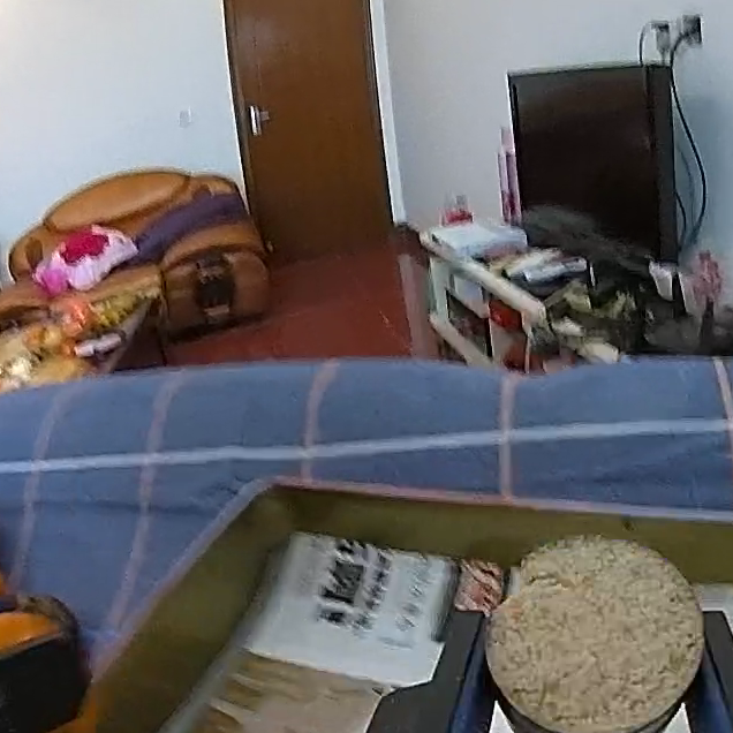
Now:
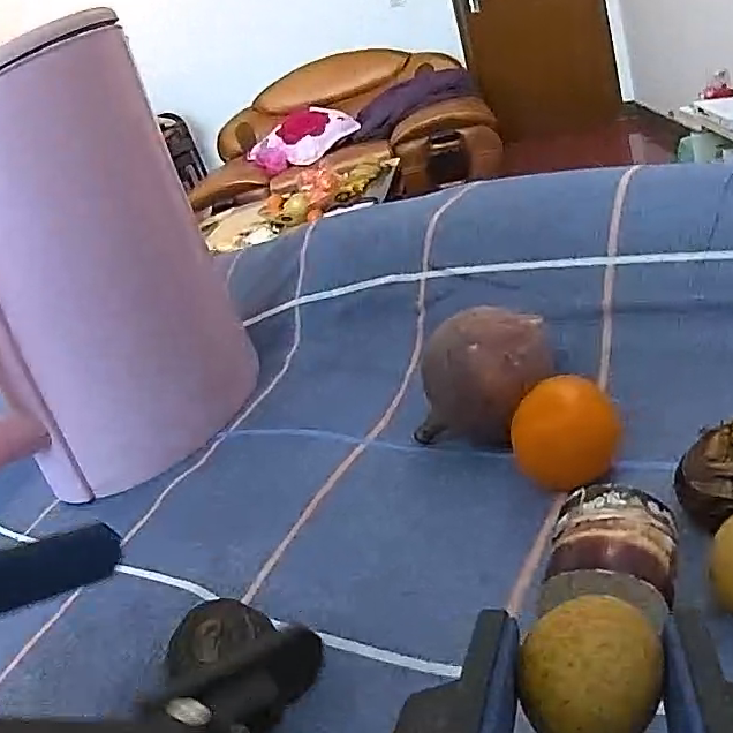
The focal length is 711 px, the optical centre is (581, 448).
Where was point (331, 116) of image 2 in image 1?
[110, 238]
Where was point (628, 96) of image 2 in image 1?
[399, 216]
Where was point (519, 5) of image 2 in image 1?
[300, 123]
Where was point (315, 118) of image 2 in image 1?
[95, 239]
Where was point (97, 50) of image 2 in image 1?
out of view
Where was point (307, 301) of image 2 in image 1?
out of view
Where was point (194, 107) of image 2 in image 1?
out of view
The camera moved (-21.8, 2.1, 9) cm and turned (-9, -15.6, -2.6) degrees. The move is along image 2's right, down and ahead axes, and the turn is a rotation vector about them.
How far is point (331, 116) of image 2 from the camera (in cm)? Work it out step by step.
Match in image 1: (110, 238)
Lens distortion: too large to triangulate
Estimated depth ≈ 307.1 cm
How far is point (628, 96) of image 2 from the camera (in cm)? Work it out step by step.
Match in image 1: (399, 216)
Lens distortion: too large to triangulate
Estimated depth ≈ 406.0 cm
